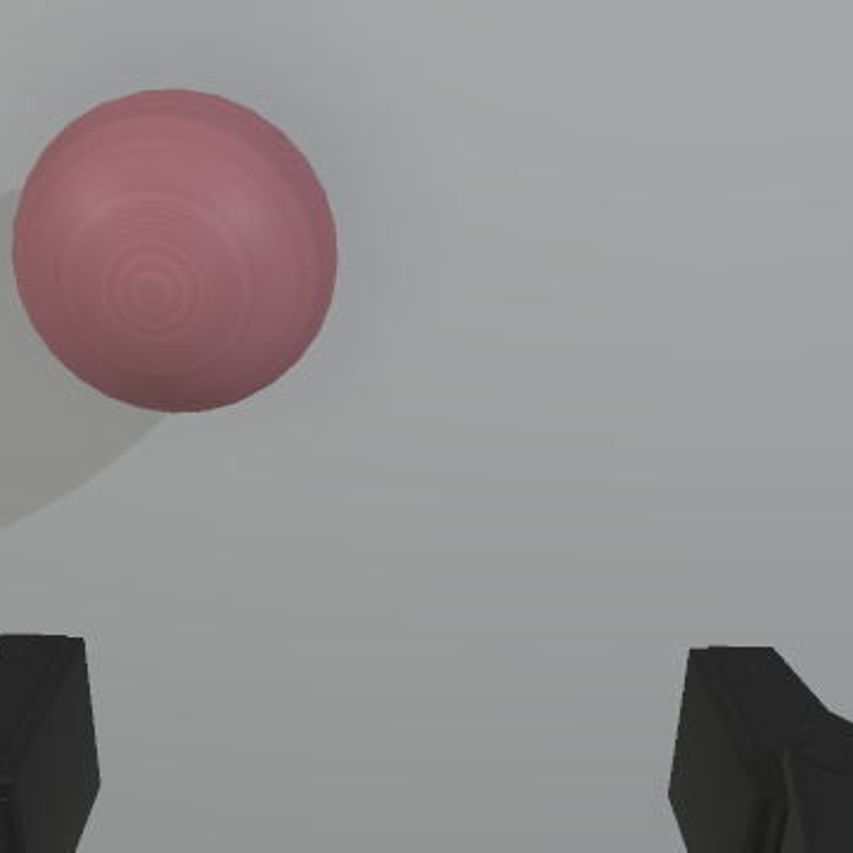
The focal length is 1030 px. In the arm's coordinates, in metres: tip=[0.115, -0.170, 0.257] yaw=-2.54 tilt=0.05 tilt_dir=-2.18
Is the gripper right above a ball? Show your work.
Ball: pixel (174, 249)
Going straight down, the gripper lands at: (364, 327)
Gap right in the picture ≈ -0.038 m
Gap up in the picture ≈ 0.036 m
Picture right, in the arm's axes = (cos(yaw), sin(yaw)) = (cos(-2.54), sin(-2.54)) = (-0.824, -0.566)
Picture up, in the arm's axes = (-sin(yaw), cos(yaw)) = (0.566, -0.824)
Move = gap right × picture right + gap up × picture up = -0.038 × (-0.824, -0.566) + 0.036 × (0.566, -0.824) = (0.052, -0.008) m
Target = tip + move = (0.115, -0.170) + (0.052, -0.008) = (0.167, -0.178) m
Length of the move = √(0.052² + (-0.008)²) = 0.053 m
Lined up (within 0.02 m)? 0.053 ≥ 0.02, so no
